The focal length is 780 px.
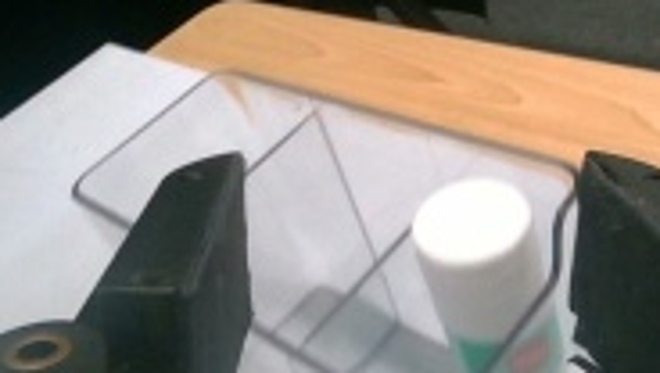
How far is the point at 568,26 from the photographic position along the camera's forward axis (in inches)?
63.08

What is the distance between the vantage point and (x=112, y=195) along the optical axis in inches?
8.55

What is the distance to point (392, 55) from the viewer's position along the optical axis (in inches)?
17.71

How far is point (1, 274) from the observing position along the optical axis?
0.373m

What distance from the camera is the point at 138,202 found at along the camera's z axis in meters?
0.221

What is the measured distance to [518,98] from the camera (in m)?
0.384

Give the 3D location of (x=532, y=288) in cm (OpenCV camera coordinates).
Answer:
(4.1, 2.1, 15.8)

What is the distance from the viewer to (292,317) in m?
0.281

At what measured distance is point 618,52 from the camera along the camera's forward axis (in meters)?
1.485

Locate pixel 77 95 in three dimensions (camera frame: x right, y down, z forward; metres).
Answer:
(-0.158, -0.058, 0.490)

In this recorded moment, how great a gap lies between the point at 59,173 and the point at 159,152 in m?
0.219

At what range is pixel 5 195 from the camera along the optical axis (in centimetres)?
42.6

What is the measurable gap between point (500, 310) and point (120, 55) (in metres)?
0.413

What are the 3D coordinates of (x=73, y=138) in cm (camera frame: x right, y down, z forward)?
(-14.7, -2.8, 45.1)
